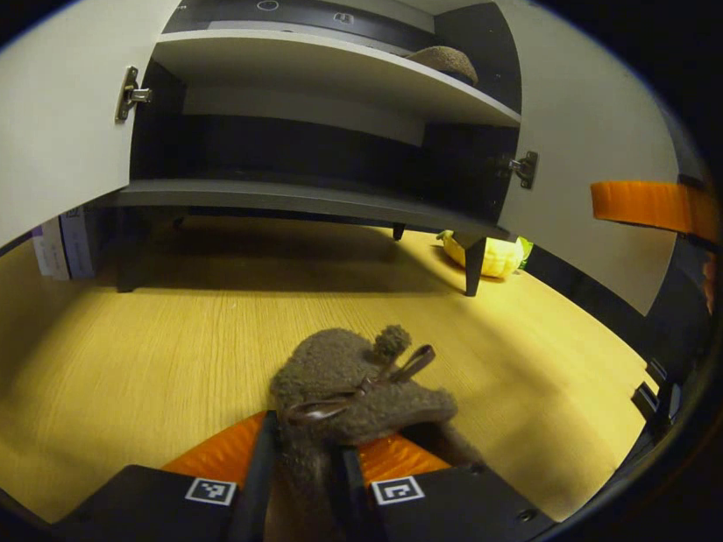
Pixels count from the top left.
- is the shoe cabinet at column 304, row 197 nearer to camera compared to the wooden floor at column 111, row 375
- No
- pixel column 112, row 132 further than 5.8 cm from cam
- Yes
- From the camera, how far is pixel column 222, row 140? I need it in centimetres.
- About 39.8 cm
